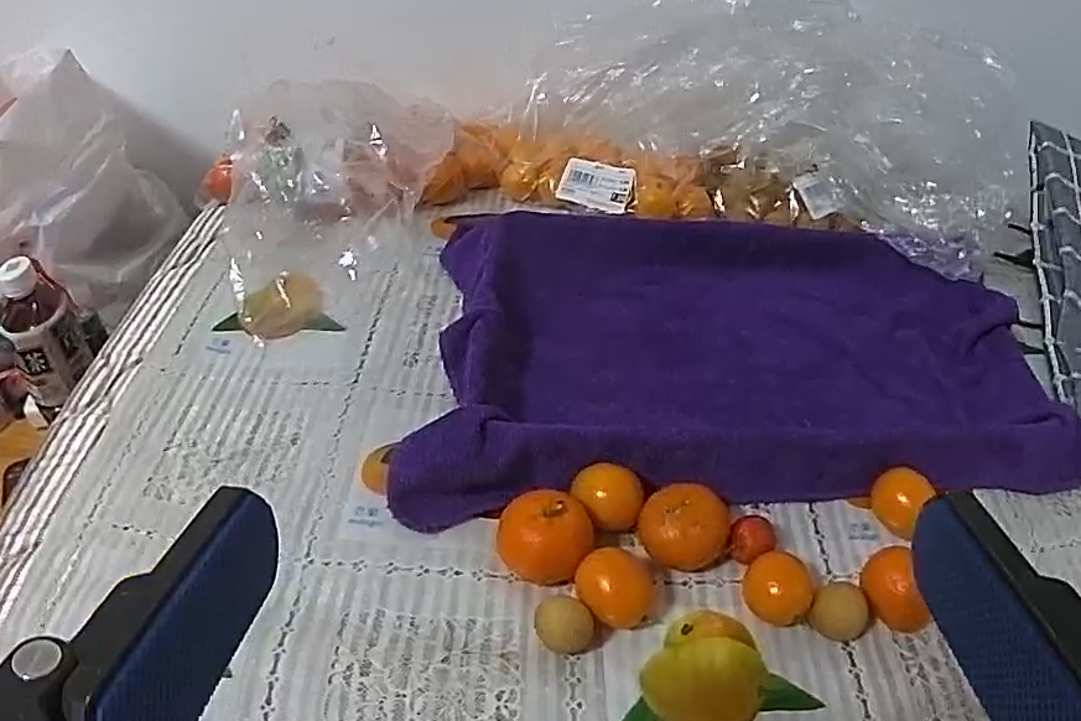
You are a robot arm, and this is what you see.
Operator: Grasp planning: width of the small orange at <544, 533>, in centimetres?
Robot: ~3.9 cm.
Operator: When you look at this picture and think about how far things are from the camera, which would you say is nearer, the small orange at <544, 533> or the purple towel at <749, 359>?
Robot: The small orange.
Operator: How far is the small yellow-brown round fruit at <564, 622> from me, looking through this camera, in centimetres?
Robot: ~28.7 cm.
